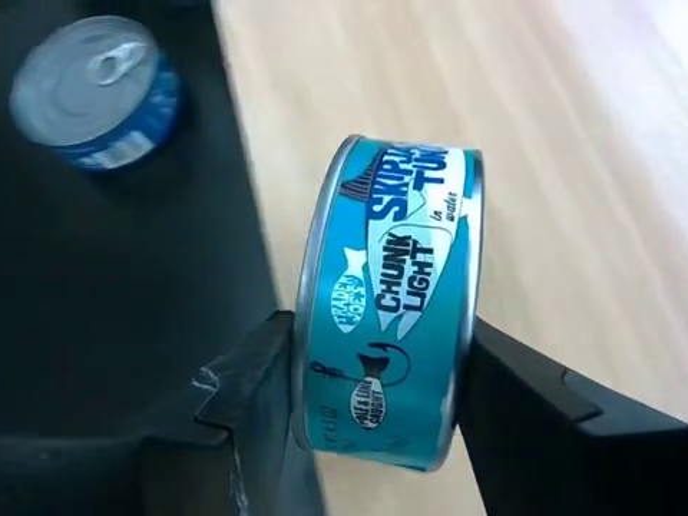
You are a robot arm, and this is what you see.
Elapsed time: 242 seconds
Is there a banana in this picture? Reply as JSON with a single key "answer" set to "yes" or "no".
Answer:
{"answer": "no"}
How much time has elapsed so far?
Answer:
242 seconds
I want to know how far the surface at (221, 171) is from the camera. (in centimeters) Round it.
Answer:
around 25cm
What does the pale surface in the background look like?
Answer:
Light wood grain
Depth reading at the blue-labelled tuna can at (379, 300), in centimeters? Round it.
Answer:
around 9cm
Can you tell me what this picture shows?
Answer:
A black gripper holds a teal can of Trader Joe's chunk light tuna above a light wood-look surface, with another blue-sided can sitting on a dark surface at the upper left.
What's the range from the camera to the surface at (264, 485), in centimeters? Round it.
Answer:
around 8cm
